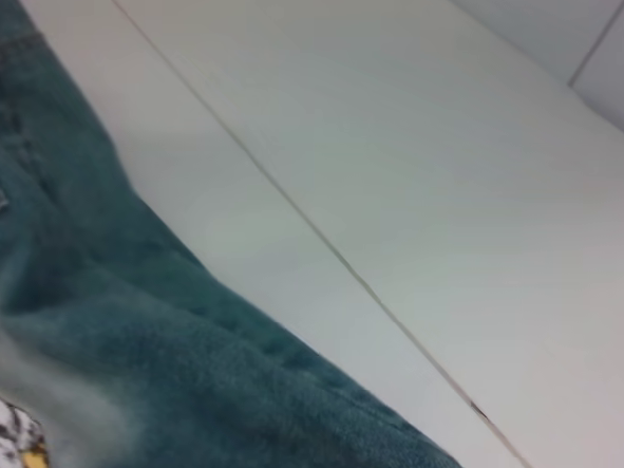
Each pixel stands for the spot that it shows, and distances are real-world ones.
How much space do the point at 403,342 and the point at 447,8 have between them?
76.7 centimetres

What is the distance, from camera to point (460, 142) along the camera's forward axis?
2.141 feet

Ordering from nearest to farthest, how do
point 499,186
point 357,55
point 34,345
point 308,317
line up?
point 34,345 → point 308,317 → point 499,186 → point 357,55

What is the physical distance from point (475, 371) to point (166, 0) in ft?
1.661

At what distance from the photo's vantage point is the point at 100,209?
1.292 feet

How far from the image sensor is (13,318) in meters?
0.316

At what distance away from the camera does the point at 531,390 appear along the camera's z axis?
0.401 metres

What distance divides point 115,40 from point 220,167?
192 mm

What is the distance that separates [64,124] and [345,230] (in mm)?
207

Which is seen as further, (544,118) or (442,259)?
(544,118)

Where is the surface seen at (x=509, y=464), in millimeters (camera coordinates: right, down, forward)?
(108, 126, 349)

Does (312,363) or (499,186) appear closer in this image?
(312,363)

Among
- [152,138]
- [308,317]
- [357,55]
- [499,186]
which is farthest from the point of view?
[357,55]

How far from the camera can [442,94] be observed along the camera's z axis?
2.417ft

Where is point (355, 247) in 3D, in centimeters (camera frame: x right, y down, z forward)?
(3.1, 1.0, 45.6)

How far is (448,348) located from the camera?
40.5 centimetres

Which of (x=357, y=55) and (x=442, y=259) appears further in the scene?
(x=357, y=55)

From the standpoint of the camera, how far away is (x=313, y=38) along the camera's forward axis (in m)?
0.736

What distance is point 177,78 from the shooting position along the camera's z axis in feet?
1.845

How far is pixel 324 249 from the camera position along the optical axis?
1.454 feet

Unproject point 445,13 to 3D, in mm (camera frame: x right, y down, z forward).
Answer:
(207, -343, 999)

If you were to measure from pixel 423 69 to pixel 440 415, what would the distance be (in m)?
0.520

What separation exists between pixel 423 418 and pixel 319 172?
0.231 meters
